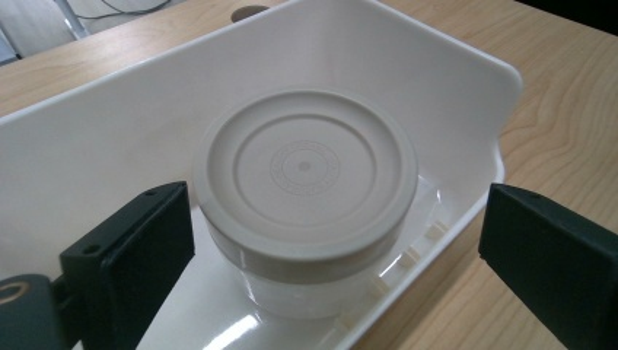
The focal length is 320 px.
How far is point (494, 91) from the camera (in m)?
0.149
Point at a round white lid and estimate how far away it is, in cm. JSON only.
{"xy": [305, 161], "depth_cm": 11.8}
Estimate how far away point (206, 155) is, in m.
0.111
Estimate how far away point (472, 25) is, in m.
0.341
